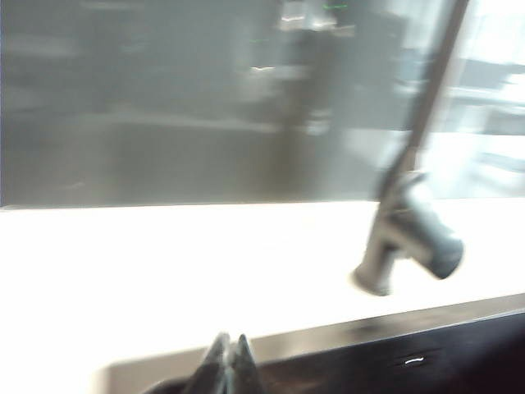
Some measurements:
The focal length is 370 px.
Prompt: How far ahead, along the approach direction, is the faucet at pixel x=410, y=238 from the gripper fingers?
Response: 7.2 inches from the fingertips.

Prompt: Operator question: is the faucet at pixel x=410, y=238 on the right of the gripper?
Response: Yes.

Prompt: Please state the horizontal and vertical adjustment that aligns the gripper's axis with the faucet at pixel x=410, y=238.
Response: Move 4.7 inches to the right and 3.7 inches down.

